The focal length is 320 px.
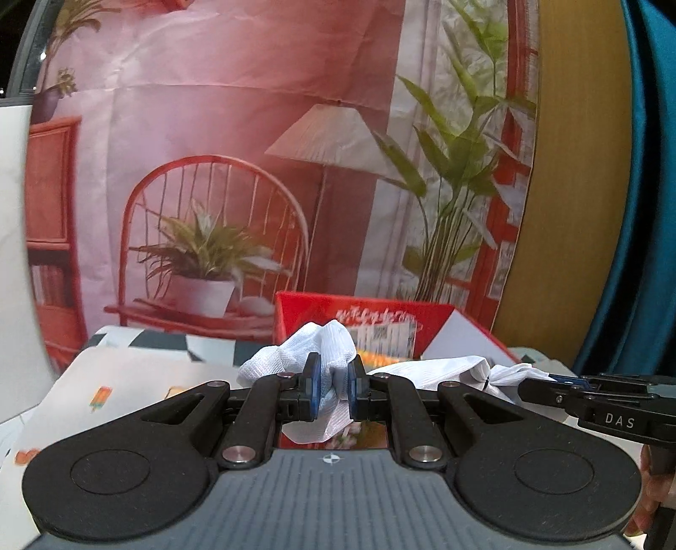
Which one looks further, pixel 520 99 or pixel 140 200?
pixel 520 99

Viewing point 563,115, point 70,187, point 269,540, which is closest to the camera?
point 269,540

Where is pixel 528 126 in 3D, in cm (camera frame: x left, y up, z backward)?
(-47.0, 37.0, -60.9)

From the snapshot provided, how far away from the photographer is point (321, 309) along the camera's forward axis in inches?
18.78

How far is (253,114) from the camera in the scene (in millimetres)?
528

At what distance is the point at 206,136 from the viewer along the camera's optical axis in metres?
0.525

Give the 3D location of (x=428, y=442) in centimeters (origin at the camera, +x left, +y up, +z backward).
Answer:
(-2.1, -3.7, -6.2)

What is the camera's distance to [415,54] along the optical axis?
0.527m

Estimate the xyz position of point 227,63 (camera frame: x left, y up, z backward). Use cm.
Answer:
(21.0, 41.0, -48.1)

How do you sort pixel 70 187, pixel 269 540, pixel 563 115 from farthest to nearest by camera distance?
pixel 563 115 > pixel 70 187 > pixel 269 540

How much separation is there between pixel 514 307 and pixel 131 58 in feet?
3.586

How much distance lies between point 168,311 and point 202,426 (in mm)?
656

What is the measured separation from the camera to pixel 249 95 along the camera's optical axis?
0.513 m

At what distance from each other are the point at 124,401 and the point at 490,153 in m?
0.831

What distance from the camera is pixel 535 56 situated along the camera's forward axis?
1.791 feet

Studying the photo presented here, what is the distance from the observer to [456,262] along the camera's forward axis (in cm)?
69.7

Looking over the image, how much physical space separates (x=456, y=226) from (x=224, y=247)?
503mm

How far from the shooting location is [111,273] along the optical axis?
0.572m

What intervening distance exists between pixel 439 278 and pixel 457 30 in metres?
0.593

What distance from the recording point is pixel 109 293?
58.4 centimetres

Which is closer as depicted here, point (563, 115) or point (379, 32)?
point (379, 32)

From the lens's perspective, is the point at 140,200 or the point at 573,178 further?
the point at 573,178

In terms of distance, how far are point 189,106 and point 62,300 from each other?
55.7 centimetres
